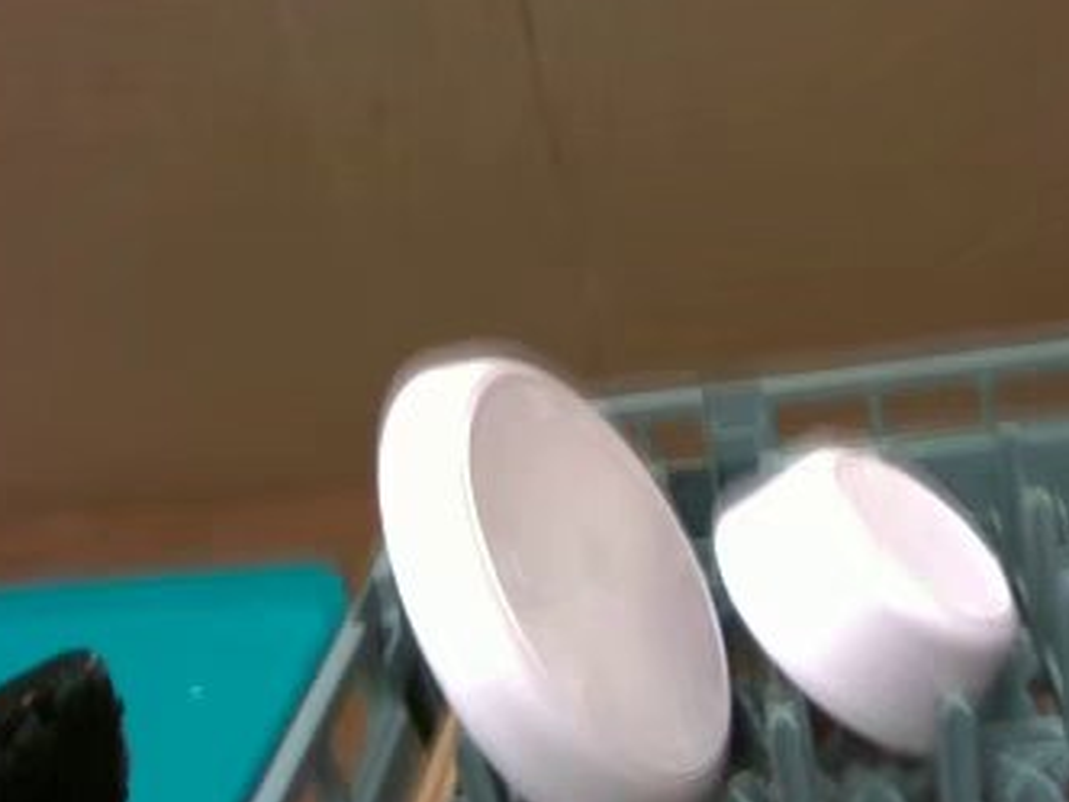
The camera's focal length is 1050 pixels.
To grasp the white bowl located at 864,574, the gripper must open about 105 millimetres.
